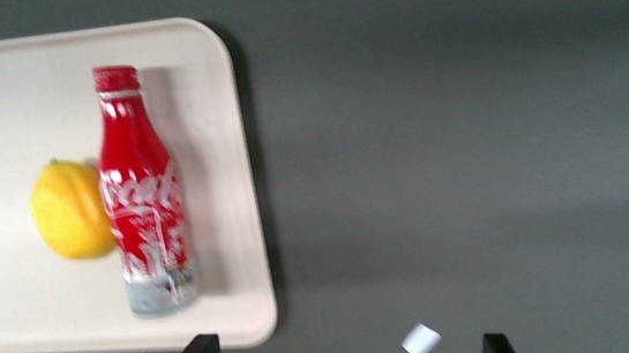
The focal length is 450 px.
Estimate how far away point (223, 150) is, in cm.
34.6
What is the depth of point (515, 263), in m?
0.35
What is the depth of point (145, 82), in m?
0.34
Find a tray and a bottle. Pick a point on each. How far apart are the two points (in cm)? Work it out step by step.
Tray: at (62, 307), depth ≈ 39.5 cm
Bottle: at (140, 186), depth ≈ 30.6 cm
Offset in the image plane ≈ 16.0 cm
Depth offset = 39.5 - 30.6 = 8.9 cm
Distance = √(offset in the image plane² + depth offset²) = √(16.0² + 8.9²) = 18.3 cm
